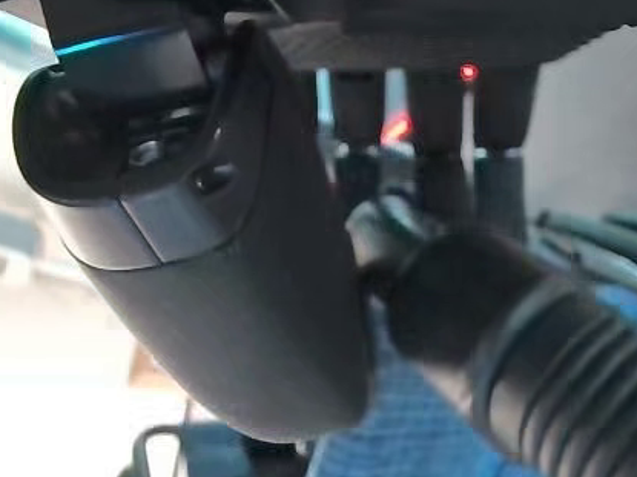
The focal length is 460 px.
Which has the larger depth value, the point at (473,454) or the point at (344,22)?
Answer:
The point at (473,454)
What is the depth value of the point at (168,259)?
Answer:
2.5 inches
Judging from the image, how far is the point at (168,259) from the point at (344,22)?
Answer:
1.6 inches
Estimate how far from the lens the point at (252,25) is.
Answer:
2.4 inches
